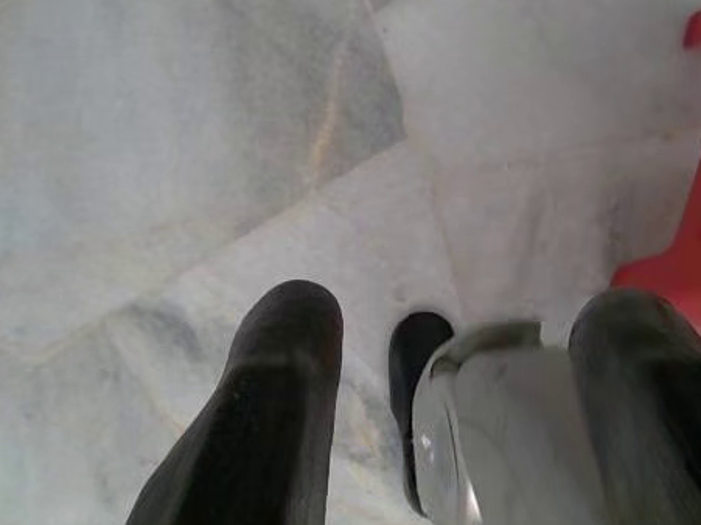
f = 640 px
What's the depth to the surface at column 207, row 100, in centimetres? 66.8
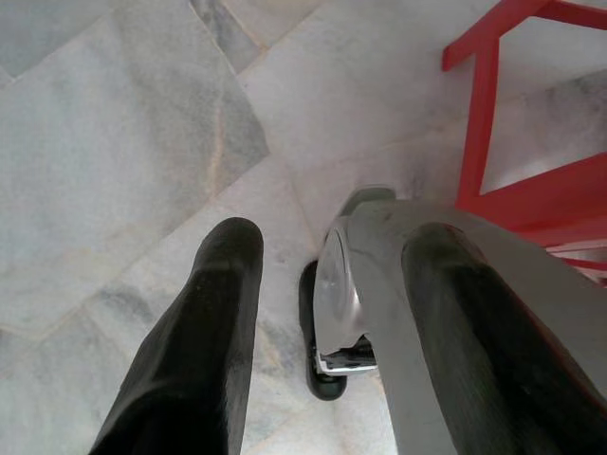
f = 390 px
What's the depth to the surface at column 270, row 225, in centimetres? 58.8
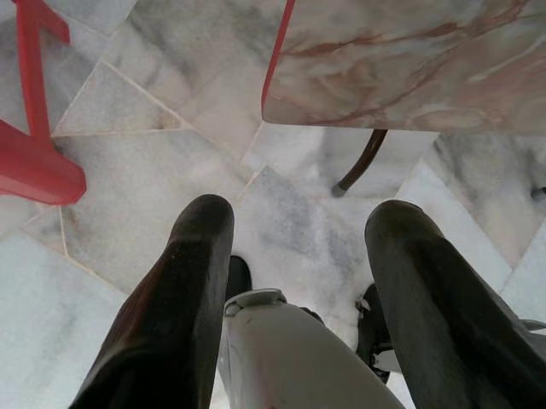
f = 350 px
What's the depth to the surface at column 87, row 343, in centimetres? 57.1
